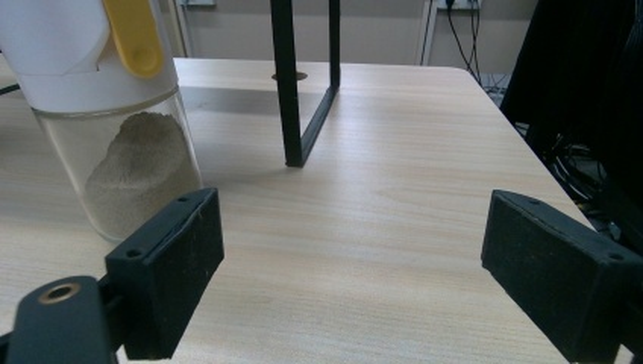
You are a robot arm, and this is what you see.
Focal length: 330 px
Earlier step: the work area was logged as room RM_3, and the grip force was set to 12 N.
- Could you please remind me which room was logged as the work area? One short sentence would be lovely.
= The work area was logged as room RM_3.
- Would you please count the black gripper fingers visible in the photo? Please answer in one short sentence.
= There are two black gripper fingers visible.
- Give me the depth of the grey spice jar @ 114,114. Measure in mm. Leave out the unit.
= 192
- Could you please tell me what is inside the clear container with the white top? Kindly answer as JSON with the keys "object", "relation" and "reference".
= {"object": "greyish powder", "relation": "in", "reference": "clear container"}
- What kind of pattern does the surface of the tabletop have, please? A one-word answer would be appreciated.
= Woodgrain
